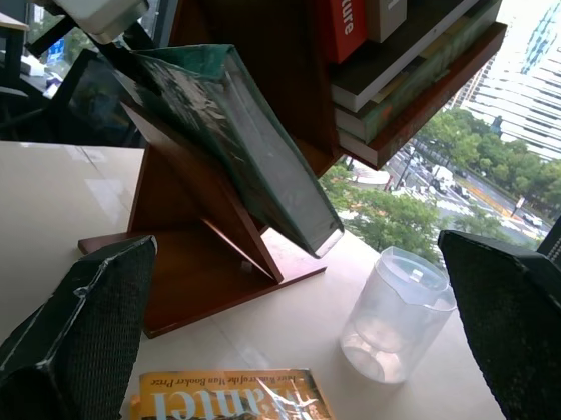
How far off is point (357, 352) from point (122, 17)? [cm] 36.4 cm
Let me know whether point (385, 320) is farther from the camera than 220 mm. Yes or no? yes
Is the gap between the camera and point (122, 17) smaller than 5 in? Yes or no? no
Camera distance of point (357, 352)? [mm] 411 mm
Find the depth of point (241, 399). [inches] 11.8 in
